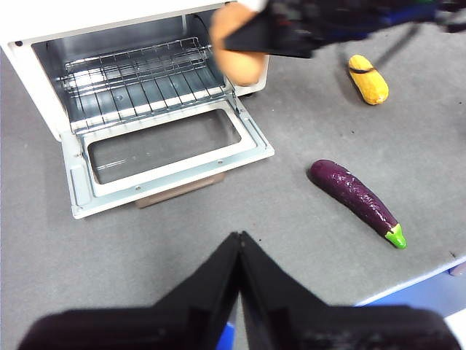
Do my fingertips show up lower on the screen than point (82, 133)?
yes
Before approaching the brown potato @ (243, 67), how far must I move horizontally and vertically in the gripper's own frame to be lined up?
right by 4 millimeters; up by 55 millimeters
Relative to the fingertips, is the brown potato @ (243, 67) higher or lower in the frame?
higher
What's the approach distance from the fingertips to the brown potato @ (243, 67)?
272 millimeters
